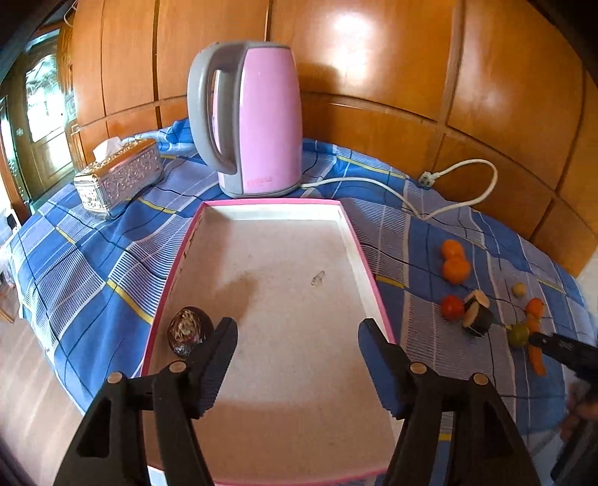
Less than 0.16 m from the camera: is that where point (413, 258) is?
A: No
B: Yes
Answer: A
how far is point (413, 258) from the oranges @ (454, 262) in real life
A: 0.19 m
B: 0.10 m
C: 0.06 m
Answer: C
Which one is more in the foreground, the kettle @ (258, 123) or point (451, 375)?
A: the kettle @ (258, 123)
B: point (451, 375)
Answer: B
